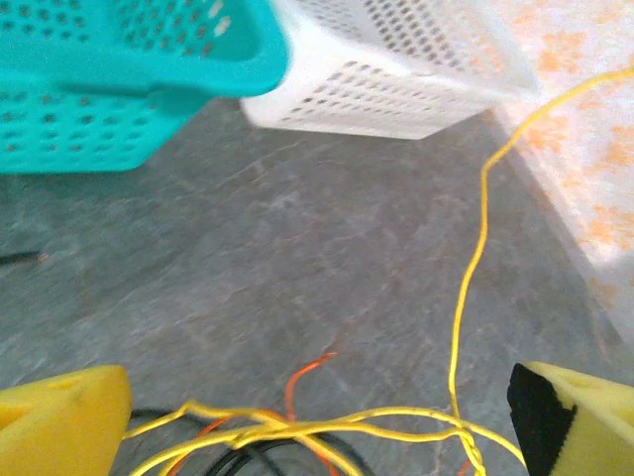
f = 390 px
[request] Lateral shift needed to align the end effector with the white basket located at (x=390, y=68) (millimetres)?
[reply] Right by 37 mm.
[request] How far does the hand have to reach forward to get level with the white basket located at (x=390, y=68) (millimetres)?
[reply] 148 mm.
[request] does the teal basket located at (x=102, y=78) fall within 40 mm of gripper tips
[reply] No.
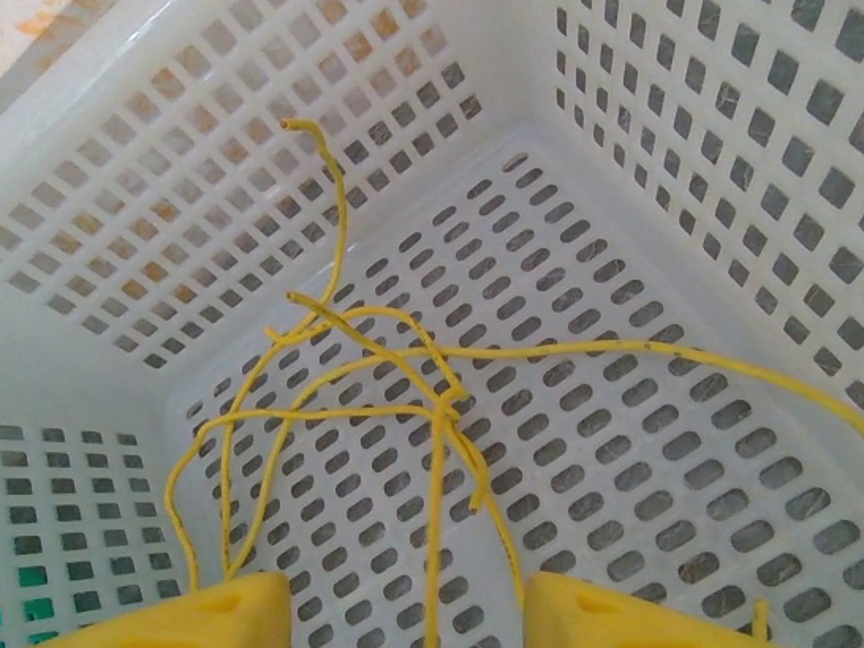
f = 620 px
[request] Lateral shift needed to align the end effector with the white perforated plastic basket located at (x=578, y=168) (millimetres)?
[reply] Right by 57 mm.
[request] How far does the hand have to reach forward to get level with the white perforated plastic basket (millimetres)?
[reply] 147 mm.
